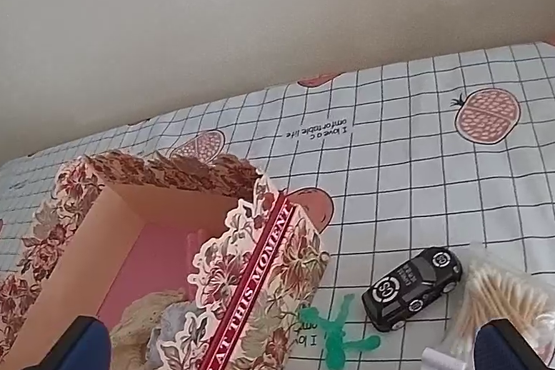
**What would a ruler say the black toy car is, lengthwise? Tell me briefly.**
7.2 centimetres, roughly.

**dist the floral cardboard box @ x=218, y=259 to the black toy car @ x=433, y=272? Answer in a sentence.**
The distance is about 14.2 centimetres.

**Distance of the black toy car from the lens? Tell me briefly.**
28.2 centimetres or so.

